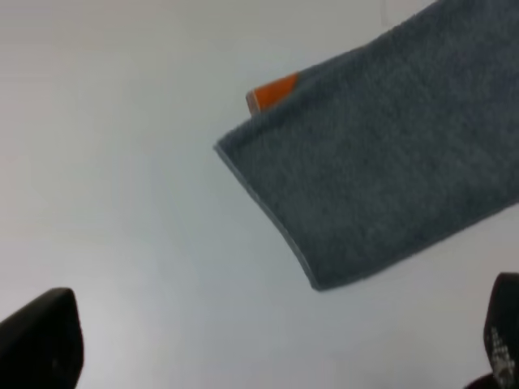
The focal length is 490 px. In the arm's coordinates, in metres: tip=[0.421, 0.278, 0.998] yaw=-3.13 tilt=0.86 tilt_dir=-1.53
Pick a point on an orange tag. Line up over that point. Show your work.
Orange tag: pixel (273, 91)
Going straight down, the gripper lands at: (279, 388)
Error right in the image: about 0.000 m
Error up in the image: about 0.209 m
Image right, in the arm's axes = (cos(yaw), sin(yaw)) = (cos(-3.13), sin(-3.13)) = (-1.000, -0.012)
Image up, in the arm's axes = (-sin(yaw), cos(yaw)) = (0.012, -1.000)
Move = error right * image right + error up * image up = 0.000 * (-1.000, -0.012) + 0.209 * (0.012, -1.000) = (0.003, -0.209) m
Target = tip + move = (0.421, 0.278) + (0.003, -0.209) = (0.424, 0.069) m
Length of the move = sqrt(0.003^2 + (-0.209)^2) = 0.209 m
Lined up before the move (within 0.02 m)? 0.209 >= 0.02, so no
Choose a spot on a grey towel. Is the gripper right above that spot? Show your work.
Grey towel: pixel (381, 155)
Going straight down, the gripper lands at: (279, 388)
Error right in the image: about 0.079 m
Error up in the image: about 0.158 m
Image right, in the arm's axes = (cos(yaw), sin(yaw)) = (cos(-3.13), sin(-3.13)) = (-1.000, -0.012)
Image up, in the arm's axes = (-sin(yaw), cos(yaw)) = (0.012, -1.000)
Move = error right * image right + error up * image up = 0.079 * (-1.000, -0.012) + 0.158 * (0.012, -1.000) = (-0.077, -0.159) m
Target = tip + move = (0.421, 0.278) + (-0.077, -0.159) = (0.344, 0.119) m
Length of the move = sqrt((-0.077)^2 + (-0.159)^2) = 0.177 m
Lined up (within 0.02 m)? 0.177 >= 0.02, so no
